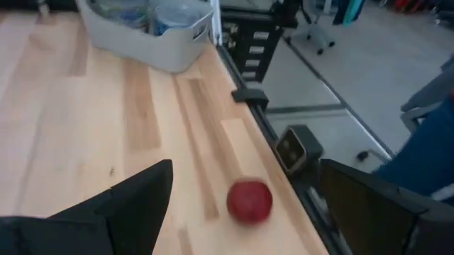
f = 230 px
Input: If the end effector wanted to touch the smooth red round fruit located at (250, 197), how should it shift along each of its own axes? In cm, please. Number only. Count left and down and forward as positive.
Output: [-1.0, 8.0, 8.8]
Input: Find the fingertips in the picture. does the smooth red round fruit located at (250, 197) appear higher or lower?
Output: lower
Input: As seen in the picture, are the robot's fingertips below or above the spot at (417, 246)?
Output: above
